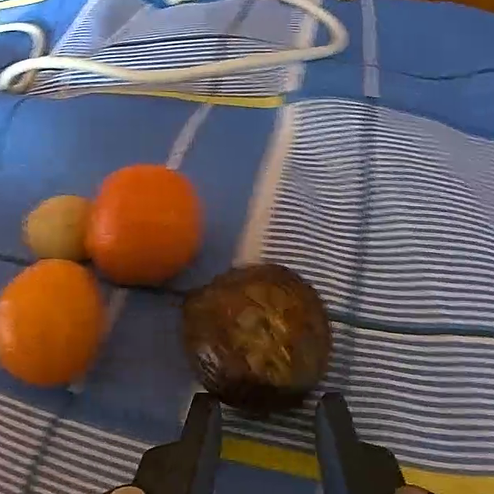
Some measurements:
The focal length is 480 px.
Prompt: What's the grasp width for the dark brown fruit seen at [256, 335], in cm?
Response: 3.8 centimeters.

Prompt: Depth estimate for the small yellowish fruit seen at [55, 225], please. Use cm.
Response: 15.0 centimeters.

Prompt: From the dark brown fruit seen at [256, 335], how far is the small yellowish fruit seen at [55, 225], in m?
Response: 0.083 meters.

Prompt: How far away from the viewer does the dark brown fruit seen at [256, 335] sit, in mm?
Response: 117 millimeters.

